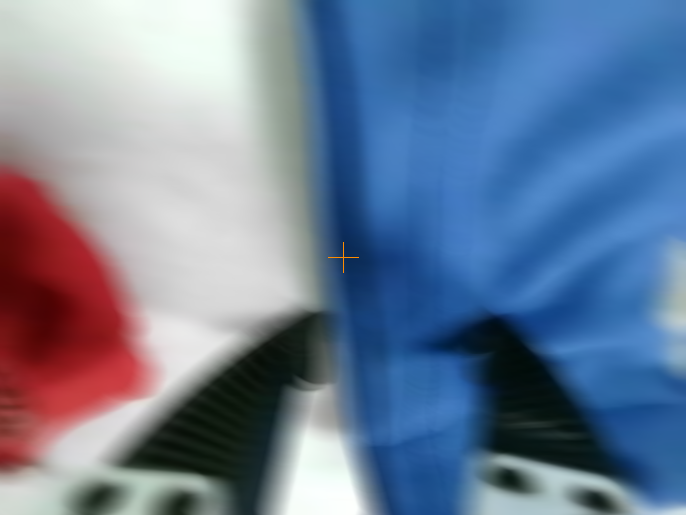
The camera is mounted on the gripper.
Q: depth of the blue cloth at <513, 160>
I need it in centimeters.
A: 9.2cm.
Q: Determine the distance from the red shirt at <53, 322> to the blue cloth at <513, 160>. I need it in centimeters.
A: 9.5cm.
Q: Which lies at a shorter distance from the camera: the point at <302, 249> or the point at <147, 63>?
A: The point at <147, 63>.
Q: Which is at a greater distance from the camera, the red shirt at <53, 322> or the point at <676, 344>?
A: The point at <676, 344>.
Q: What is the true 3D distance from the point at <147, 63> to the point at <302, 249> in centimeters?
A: 4.4cm.
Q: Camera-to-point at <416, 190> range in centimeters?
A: 9.3cm.
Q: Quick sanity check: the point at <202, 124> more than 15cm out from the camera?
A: No.
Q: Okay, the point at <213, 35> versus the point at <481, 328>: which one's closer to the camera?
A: The point at <213, 35>.
